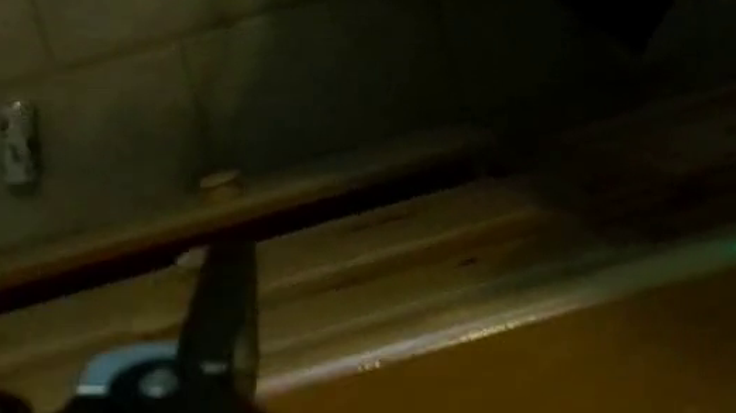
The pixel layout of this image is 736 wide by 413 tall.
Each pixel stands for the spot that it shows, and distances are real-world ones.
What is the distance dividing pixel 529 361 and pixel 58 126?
3.283 feet

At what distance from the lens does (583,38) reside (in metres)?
1.286

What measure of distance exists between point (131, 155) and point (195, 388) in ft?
4.000

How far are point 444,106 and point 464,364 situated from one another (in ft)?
3.006

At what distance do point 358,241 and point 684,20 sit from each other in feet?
2.230

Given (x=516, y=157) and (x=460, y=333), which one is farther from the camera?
(x=516, y=157)

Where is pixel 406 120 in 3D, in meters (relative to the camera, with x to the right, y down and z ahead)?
(0.049, -0.109, 1.306)

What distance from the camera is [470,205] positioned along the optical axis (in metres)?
0.798

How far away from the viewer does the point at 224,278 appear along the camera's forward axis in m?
0.143

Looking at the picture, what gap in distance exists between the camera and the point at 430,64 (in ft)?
4.248

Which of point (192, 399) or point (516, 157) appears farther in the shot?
point (516, 157)

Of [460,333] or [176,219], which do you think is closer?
[460,333]

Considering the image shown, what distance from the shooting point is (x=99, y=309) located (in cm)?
79.0

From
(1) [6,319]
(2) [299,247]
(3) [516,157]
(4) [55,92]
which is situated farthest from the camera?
(4) [55,92]

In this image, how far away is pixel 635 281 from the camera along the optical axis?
16.11 inches

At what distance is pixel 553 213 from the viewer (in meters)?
0.665

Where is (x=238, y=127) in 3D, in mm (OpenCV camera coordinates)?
(-164, -100, 1301)

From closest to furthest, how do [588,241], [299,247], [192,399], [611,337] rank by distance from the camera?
[192,399] < [611,337] < [588,241] < [299,247]

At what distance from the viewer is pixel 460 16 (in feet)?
4.213

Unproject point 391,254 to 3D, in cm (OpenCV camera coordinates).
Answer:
(1.5, 3.2, 69.3)

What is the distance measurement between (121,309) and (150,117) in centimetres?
57.5

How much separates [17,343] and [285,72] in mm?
626

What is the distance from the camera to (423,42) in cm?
129.0
